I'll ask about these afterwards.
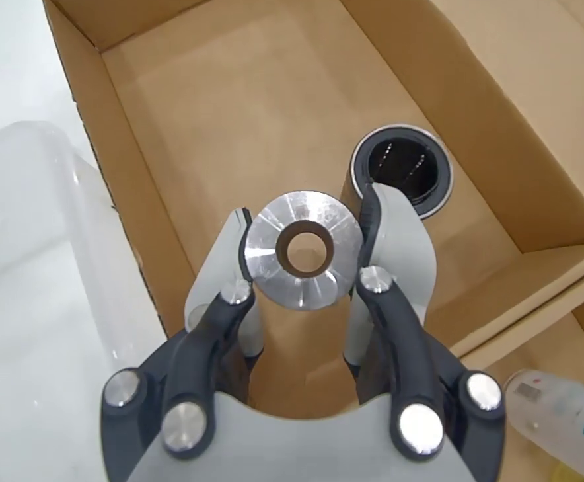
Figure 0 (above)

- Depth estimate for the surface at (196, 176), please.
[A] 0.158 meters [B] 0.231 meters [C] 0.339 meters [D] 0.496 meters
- B
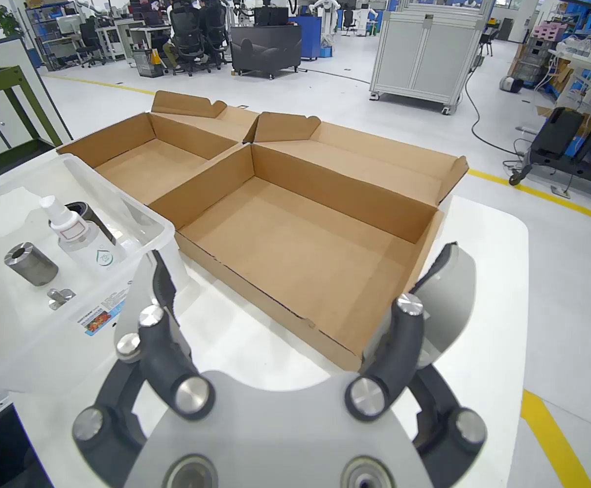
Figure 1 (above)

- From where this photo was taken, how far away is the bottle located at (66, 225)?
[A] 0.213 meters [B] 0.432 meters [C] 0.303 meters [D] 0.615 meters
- A
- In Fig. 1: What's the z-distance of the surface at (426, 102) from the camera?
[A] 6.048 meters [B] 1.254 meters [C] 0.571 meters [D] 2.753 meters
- D
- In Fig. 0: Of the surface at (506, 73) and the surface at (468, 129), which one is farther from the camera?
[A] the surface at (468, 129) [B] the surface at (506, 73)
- A
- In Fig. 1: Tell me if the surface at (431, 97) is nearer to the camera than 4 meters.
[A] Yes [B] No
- A
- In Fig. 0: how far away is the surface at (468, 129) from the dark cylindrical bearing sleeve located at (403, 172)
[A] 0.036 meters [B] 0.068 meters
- B
